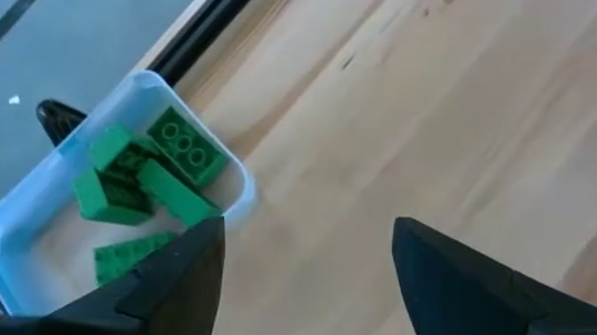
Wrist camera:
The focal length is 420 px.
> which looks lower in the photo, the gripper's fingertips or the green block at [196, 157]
The gripper's fingertips
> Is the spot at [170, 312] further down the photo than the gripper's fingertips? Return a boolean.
True
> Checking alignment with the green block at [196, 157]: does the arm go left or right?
Left
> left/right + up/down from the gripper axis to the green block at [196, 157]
Left by 75mm, down by 50mm
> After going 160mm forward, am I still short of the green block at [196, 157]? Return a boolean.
True
